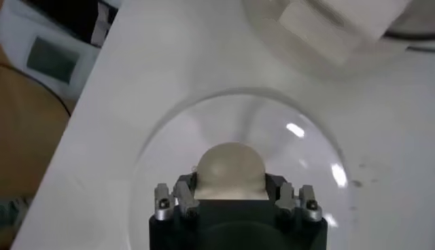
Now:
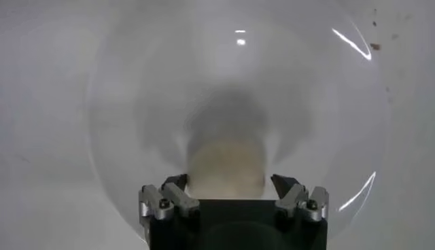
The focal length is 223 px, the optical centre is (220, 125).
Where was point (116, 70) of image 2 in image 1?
[162, 143]
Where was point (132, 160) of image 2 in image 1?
[150, 208]
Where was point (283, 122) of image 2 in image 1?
hidden
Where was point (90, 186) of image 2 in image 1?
[113, 216]
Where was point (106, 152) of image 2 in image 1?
[134, 197]
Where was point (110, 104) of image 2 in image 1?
[149, 164]
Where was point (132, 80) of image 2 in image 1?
[171, 152]
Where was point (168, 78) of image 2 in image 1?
[196, 158]
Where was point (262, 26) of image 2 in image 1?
[276, 142]
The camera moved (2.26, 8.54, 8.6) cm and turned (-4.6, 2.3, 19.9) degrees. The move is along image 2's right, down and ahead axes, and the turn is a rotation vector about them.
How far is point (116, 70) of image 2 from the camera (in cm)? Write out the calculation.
Match in image 1: (162, 143)
Lens distortion: small
Without the rotation = (162, 143) rotated by (4.6, -2.3, -19.9) degrees = (160, 146)
Disparity in y = 146 − 70 = 76 px
Pixels from centre = 146 − 125 = 21 px
Depth = (focal length × move down − pixels from centre × move ahead) / disparity = (223 × 8.54 − 21 × 8.6) / 76 = (1904.42 − 180.6) / 76 = 1723.82 / 76 = 22.7 cm
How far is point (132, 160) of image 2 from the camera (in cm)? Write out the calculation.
Match in image 1: (150, 208)
Lens distortion: small
Without the rotation = (150, 208) rotated by (4.6, -2.3, -19.9) degrees = (171, 209)
Disparity in y = 209 − 160 = 49 px
Pixels from centre = 209 − 125 = 84 px
Depth = (focal length × move down − pixels from centre × move ahead) / disparity = (223 × 8.54 − 84 × 8.6) / 49 = (1904.42 − 722.4) / 49 = 1182.02 / 49 = 24.1 cm
